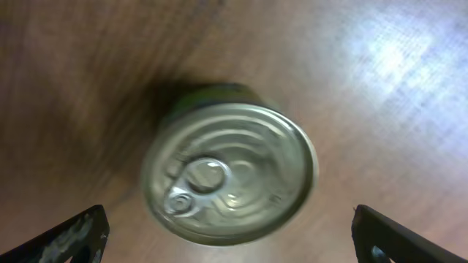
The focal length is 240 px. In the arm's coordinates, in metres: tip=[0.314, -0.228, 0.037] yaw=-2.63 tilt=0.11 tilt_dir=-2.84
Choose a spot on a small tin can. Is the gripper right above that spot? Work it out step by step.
Small tin can: pixel (229, 170)
Where the gripper would land: (228, 192)
Error right in the picture ≈ 0.001 m
Error up in the picture ≈ 0.011 m
Picture right, in the arm's axes = (cos(yaw), sin(yaw)) = (cos(-2.63), sin(-2.63)) = (-0.872, -0.490)
Picture up, in the arm's axes = (-sin(yaw), cos(yaw)) = (0.490, -0.872)
Move = error right × picture right + error up × picture up = 0.001 × (-0.872, -0.490) + 0.011 × (0.490, -0.872) = (0.005, -0.010) m
Target = tip + move = (0.314, -0.228) + (0.005, -0.010) = (0.319, -0.238) m
Distance to move = √(0.005² + (-0.010)²) = 0.011 m
Lined up (within 0.02 m)? 0.011 < 0.02, so yes
